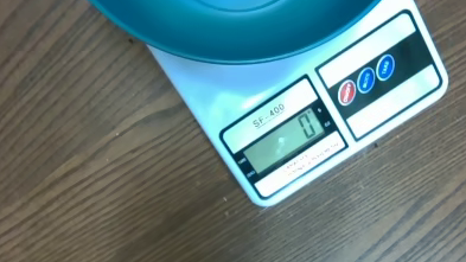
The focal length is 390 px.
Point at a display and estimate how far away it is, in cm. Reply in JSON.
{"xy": [295, 134], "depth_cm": 25.2}
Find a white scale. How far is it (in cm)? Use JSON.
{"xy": [292, 112], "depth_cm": 24.8}
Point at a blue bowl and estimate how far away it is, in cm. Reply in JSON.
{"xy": [216, 18], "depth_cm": 23.1}
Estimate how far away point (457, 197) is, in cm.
28.1
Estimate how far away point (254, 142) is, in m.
0.252
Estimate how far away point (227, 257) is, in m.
0.285
